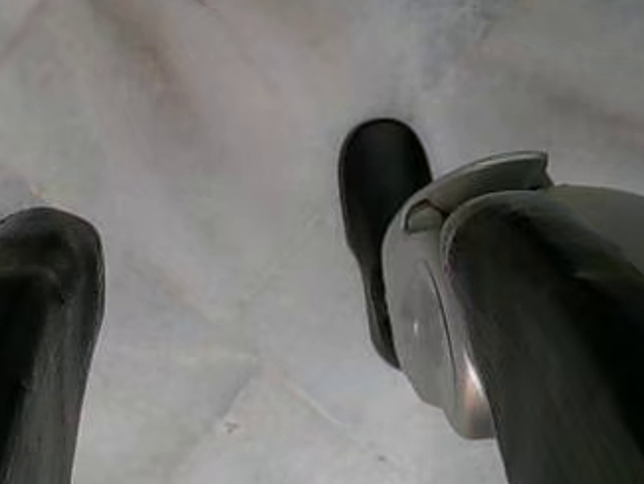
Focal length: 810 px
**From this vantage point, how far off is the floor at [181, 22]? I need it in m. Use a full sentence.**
Relative to the camera, the floor at [181, 22] sits at a depth of 0.602 metres.

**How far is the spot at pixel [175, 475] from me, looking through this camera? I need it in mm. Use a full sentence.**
The depth of the spot at pixel [175, 475] is 665 millimetres.

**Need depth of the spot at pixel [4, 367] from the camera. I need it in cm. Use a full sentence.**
From the lens, the spot at pixel [4, 367] is about 6.3 centimetres away.

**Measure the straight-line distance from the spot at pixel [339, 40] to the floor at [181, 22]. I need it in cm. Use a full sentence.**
Going straight from the spot at pixel [339, 40] to the floor at [181, 22] covers 12.2 centimetres.

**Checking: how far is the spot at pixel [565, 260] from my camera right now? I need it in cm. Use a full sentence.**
In camera coordinates, the spot at pixel [565, 260] has a depth of 8.4 centimetres.

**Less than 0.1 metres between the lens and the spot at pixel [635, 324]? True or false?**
true

